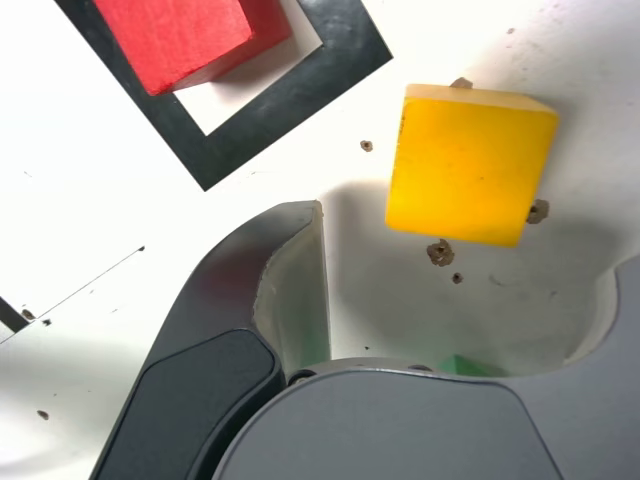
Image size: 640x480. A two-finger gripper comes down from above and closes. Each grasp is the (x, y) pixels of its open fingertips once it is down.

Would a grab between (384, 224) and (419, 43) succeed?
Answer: Yes

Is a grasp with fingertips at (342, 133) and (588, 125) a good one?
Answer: Yes

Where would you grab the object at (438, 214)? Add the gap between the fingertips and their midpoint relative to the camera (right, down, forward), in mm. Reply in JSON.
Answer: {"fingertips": [[364, 141], [550, 159]], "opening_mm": 63, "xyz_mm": [48, -32, 136]}

